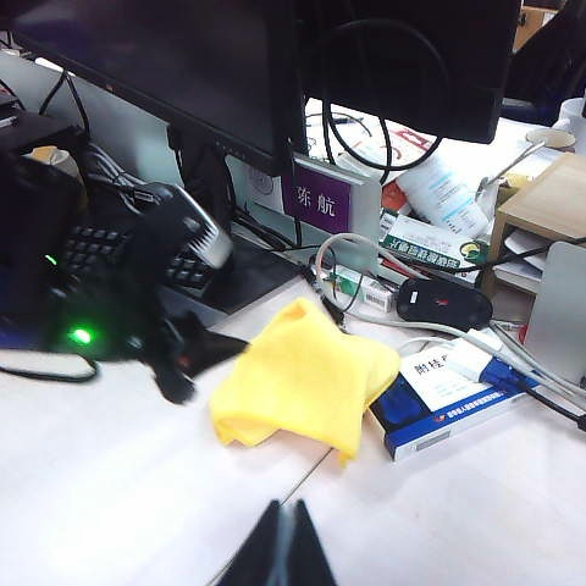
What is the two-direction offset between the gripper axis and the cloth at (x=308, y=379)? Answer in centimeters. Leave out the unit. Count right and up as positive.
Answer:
-2.6, -26.1
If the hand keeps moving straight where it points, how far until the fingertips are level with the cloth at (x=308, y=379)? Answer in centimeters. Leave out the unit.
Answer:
33.9
